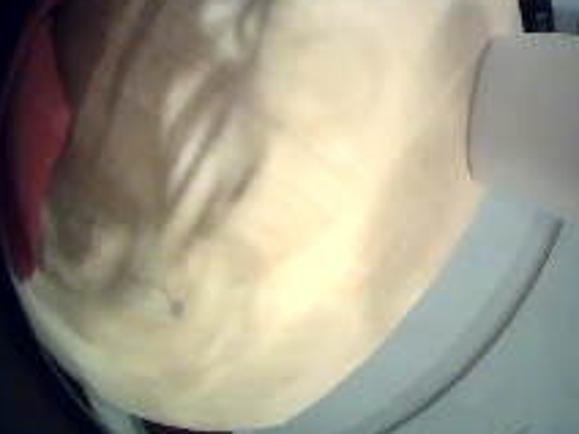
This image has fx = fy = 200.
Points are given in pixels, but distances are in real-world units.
dist the spot at pixel (258, 118) to the spot at pixel (460, 214) - 0.226 metres
depth at the spot at pixel (260, 263) - 0.108 metres
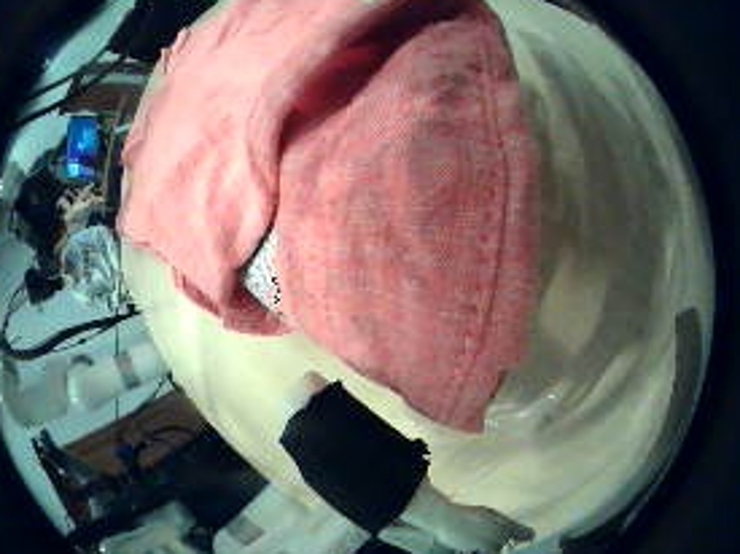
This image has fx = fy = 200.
dist the spot at pixel (278, 455) to the spot at pixel (501, 418) - 0.222 metres
depth at the spot at pixel (278, 455) - 0.158 metres
